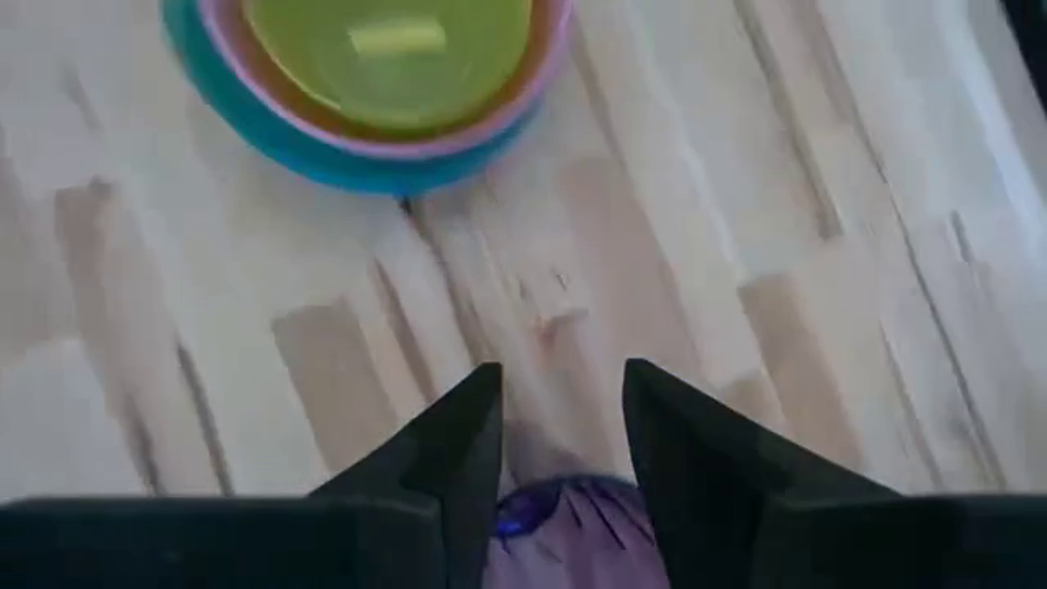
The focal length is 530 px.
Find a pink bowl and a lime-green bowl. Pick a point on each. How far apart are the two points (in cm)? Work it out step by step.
Pink bowl: pixel (318, 121), depth: about 21.3 cm
Lime-green bowl: pixel (449, 51), depth: about 23.8 cm
Difference across the image: about 6.4 cm
Depth difference = 23.8 - 21.3 = 2.5 cm
Straight-line distance = sqrt(difference across the image^2 + depth difference^2) = sqrt(6.4^2 + 2.5^2) = 6.9 cm
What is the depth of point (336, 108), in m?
0.22
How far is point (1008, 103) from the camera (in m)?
0.37
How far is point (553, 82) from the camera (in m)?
0.32
